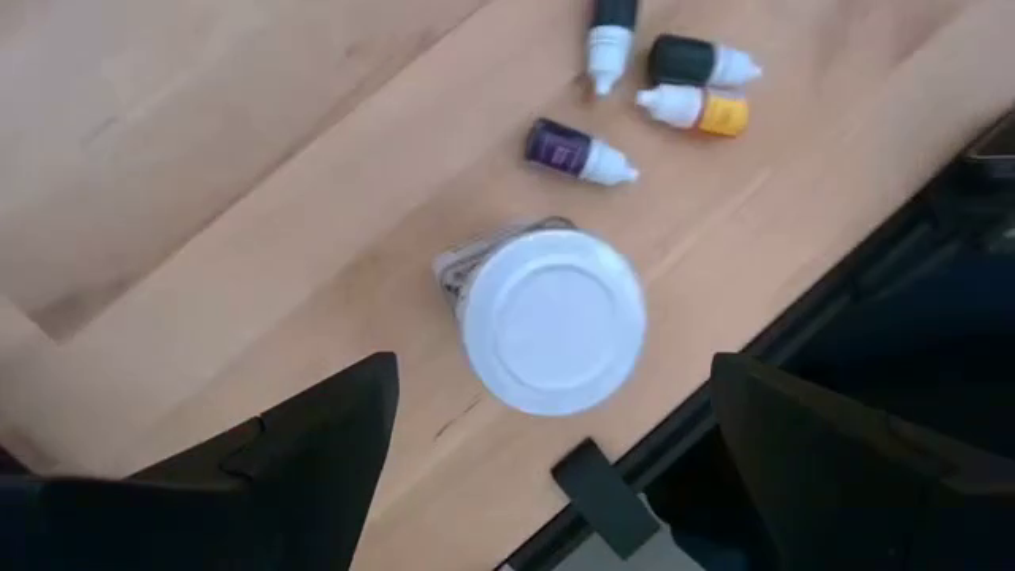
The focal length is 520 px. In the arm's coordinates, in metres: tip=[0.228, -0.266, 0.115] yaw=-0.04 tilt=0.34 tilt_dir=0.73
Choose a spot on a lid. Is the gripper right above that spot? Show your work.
Lid: pixel (555, 300)
Where the gripper would land: (536, 360)
Offset right in the picture ≈ 0.005 m
Offset up in the picture ≈ 0.015 m
Picture right, in the arm's axes = (cos(yaw), sin(yaw)) = (cos(-0.04), sin(-0.04)) = (0.999, -0.040)
Picture up, in the arm's axes = (-sin(yaw), cos(yaw)) = (0.040, 0.999)
Move = offset right · picture right + offset up · picture up = 0.005 · (0.999, -0.040) + 0.015 · (0.040, 0.999) = (0.006, 0.015) m
New position = tip + move = (0.228, -0.266) + (0.006, 0.015) = (0.234, -0.251) m
Distance to move = √(0.006² + 0.015²) = 0.016 m
Lined up (within 0.02 m)? 0.016 < 0.02, so yes
